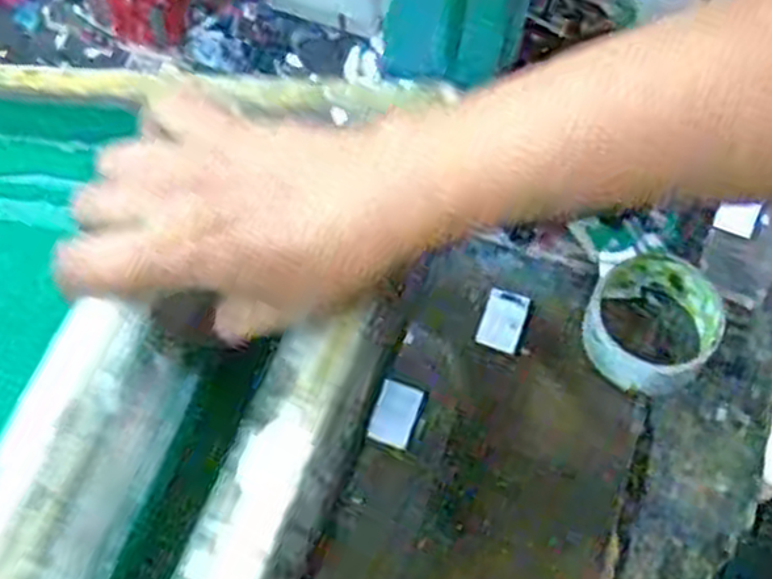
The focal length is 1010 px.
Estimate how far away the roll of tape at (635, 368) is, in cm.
67.7
